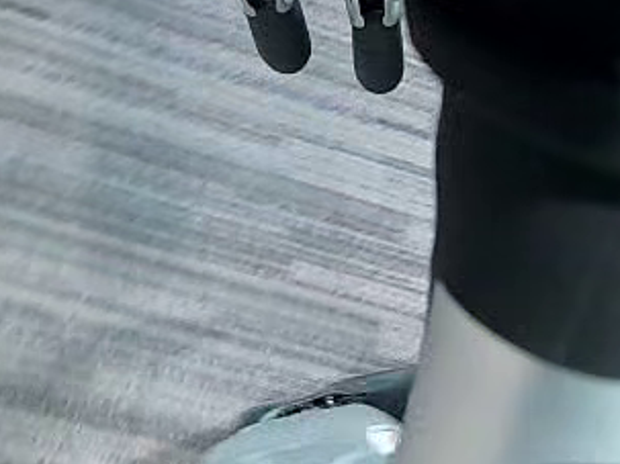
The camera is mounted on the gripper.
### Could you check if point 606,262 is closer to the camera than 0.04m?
no

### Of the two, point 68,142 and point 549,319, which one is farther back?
point 68,142

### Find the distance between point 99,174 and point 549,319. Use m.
0.613m

